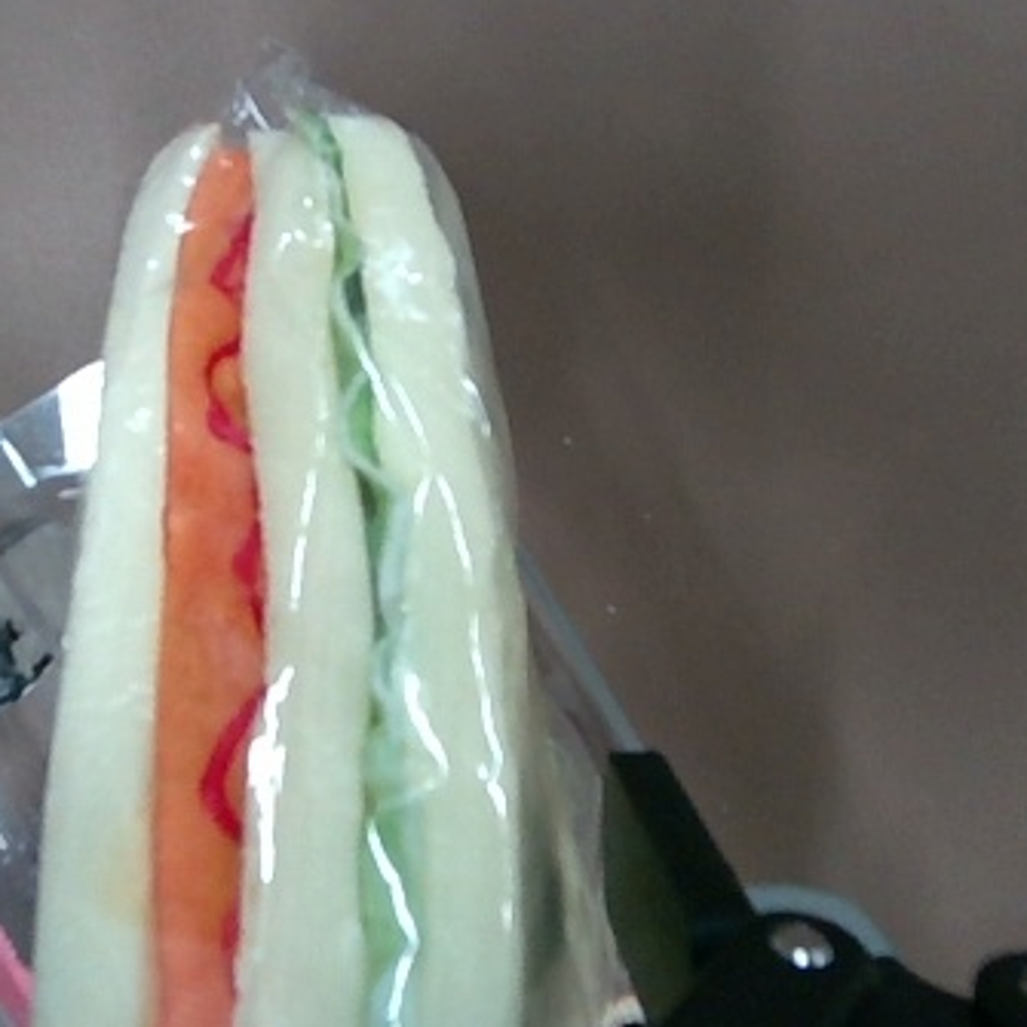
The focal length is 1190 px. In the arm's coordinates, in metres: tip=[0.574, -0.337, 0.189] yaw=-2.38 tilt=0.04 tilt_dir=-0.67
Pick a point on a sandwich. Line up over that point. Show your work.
Sandwich: pixel (289, 663)
Where the gripper would land: (270, 766)
Offset right in the image: about 0.004 m
Offset up in the image: about 0.020 m
Image right, in the arm's axes = (cos(yaw), sin(yaw)) = (cos(-2.38), sin(-2.38)) = (-0.724, -0.690)
Image up, in the arm's axes = (-sin(yaw), cos(yaw)) = (0.690, -0.724)
Move = offset right * image right + offset up * image up = 0.004 * (-0.724, -0.690) + 0.020 * (0.690, -0.724) = (0.011, -0.017) m
New position = tip + move = (0.574, -0.337) + (0.011, -0.017) = (0.585, -0.354) m
Distance to move = sqrt(0.011^2 + (-0.017)^2) = 0.02025 m
Lined up to begin with (within 0.02 m)? 0.02025 >= 0.02, so no
